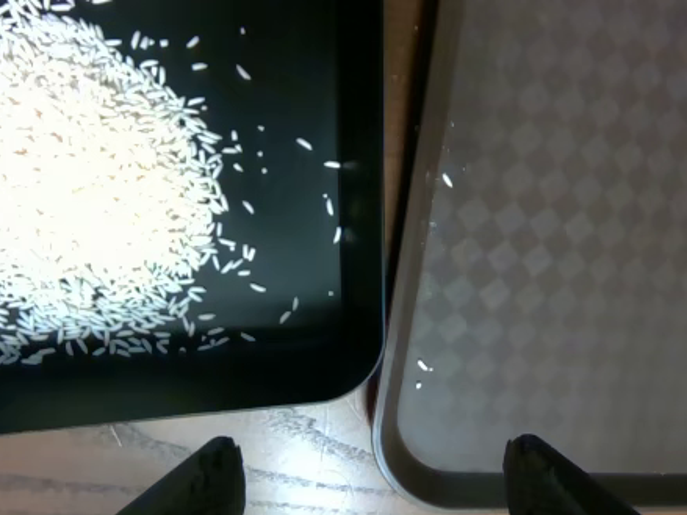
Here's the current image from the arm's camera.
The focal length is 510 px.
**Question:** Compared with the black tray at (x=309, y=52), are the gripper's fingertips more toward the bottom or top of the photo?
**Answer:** bottom

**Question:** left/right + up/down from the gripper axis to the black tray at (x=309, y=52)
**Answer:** 0.023 m to the left, 0.066 m up

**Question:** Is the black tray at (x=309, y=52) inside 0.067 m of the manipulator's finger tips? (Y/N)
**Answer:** N

